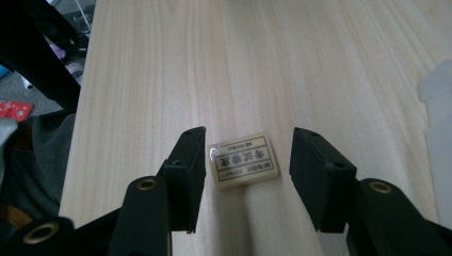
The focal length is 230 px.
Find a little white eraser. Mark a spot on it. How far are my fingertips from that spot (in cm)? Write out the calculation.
Where the fingertips would meet: at (243, 145), depth ≈ 11.2 cm
Little white eraser: at (242, 161), depth ≈ 11.6 cm
Forward = object depth − fingertip depth = 11.6 − 11.2 = 0.4 cm
Right of the fingertips ≈ 0.0 cm
Down from the fingertips ≈ 0.8 cm
Distance = √(forward² + right² + down²) = √(0.4² + 0.0² + 0.8²) = 0.9 cm
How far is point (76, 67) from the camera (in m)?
0.946
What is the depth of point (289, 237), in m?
0.111
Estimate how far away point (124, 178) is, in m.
0.133
